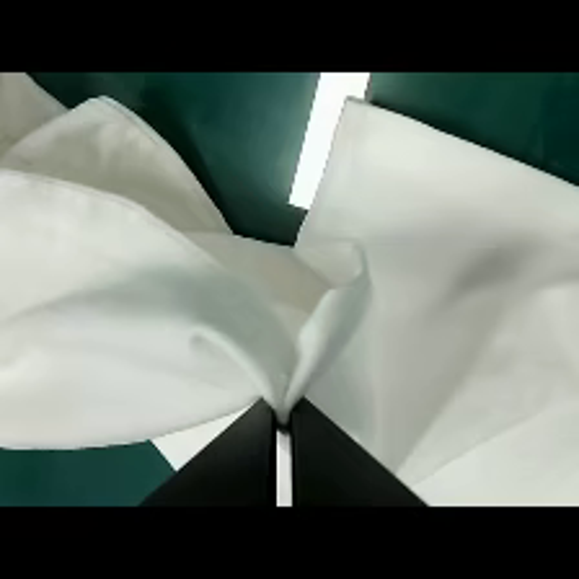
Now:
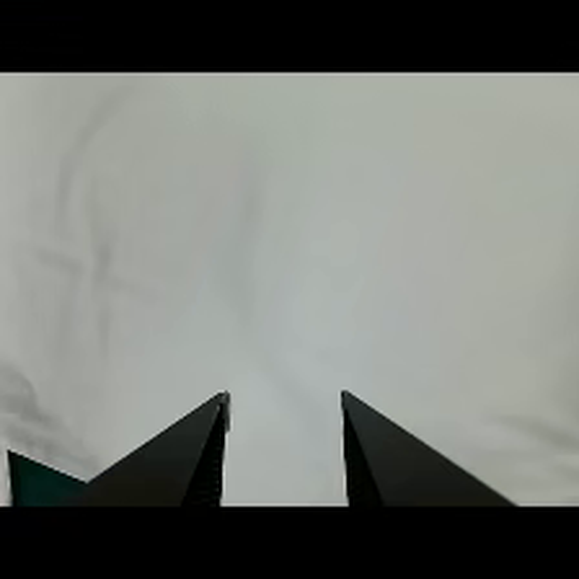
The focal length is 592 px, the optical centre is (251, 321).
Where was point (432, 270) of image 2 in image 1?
out of view
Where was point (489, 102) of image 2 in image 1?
out of view
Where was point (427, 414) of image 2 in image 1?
out of view
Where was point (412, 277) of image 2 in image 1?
out of view
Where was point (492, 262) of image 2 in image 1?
out of view
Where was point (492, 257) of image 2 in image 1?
out of view
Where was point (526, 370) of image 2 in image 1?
out of view
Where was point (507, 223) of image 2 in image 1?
out of view
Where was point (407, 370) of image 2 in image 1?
out of view
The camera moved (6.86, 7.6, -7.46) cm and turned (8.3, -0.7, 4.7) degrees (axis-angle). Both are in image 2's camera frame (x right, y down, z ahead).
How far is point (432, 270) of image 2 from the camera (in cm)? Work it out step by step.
In image 1: out of view, so can't triangulate
Depth by eye ≈ 30.6 cm
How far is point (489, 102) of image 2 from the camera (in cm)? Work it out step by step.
In image 1: out of view, so can't triangulate
Depth by eye ≈ 28.1 cm
